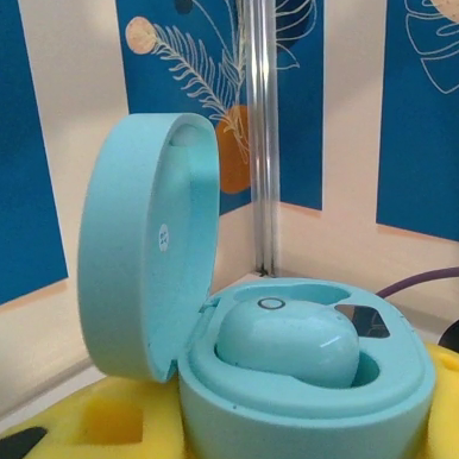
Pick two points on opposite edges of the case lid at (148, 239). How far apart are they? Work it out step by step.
Real size: about 3.4 cm
Opposite edges: (137, 378), (158, 115)
Apparent size = sqrt((158 - 137)^2 + (378 - 115)^2) = 264 px
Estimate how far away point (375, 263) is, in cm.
83.0
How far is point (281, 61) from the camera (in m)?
0.84
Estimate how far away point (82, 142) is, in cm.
60.8
